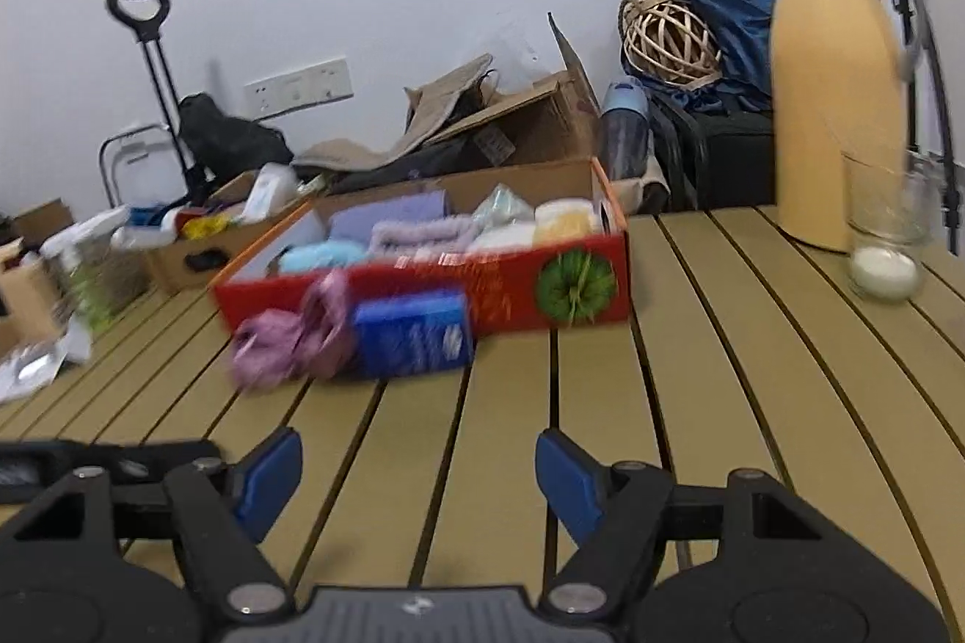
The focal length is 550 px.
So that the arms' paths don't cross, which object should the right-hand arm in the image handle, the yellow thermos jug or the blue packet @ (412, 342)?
the yellow thermos jug
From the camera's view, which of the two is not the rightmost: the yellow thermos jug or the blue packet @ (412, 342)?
the blue packet
